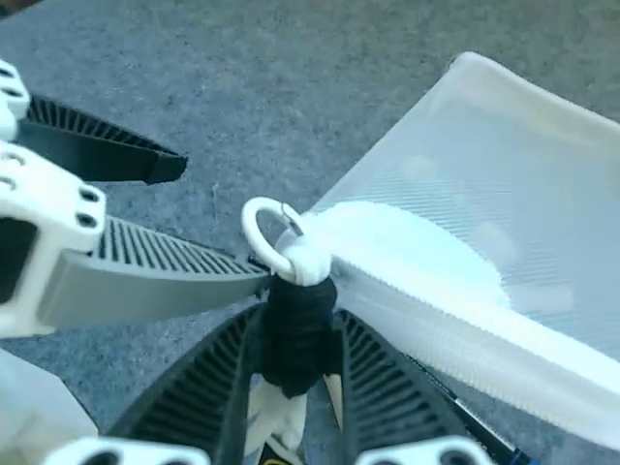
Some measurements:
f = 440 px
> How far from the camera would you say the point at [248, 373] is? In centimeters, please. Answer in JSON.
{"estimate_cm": 10.6}
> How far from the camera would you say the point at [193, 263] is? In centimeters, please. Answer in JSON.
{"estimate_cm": 13.4}
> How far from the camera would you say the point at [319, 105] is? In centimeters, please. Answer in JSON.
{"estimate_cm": 33.5}
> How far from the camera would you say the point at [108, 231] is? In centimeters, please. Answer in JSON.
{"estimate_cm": 12.3}
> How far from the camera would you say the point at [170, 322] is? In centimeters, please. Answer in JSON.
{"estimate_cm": 24.5}
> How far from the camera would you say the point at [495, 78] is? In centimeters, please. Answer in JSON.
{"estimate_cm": 31.8}
